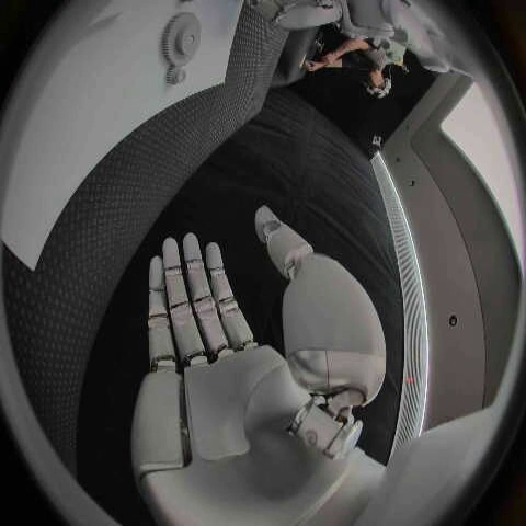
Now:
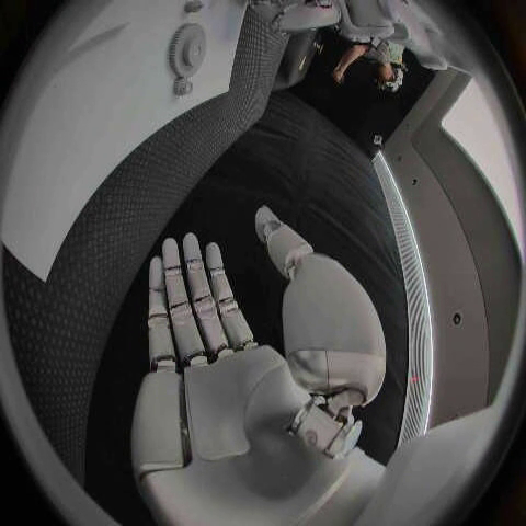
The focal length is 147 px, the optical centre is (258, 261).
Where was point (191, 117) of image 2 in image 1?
[185, 107]
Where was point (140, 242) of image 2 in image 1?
[131, 234]
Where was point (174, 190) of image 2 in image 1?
[167, 181]
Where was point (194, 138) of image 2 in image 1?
[188, 129]
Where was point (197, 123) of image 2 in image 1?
[192, 114]
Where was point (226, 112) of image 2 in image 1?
[222, 104]
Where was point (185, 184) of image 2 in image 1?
[179, 176]
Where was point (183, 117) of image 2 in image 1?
[177, 107]
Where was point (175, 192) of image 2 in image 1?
[168, 184]
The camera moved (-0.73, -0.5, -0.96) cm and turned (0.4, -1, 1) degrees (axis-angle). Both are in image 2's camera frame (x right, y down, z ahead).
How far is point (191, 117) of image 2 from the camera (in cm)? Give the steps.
Match in image 1: (185, 107)
Lens distortion: too large to triangulate
Estimated depth ~ 17.9 cm
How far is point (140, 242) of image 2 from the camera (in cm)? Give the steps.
Match in image 1: (131, 234)
Lens distortion: too large to triangulate
Estimated depth ~ 19.4 cm
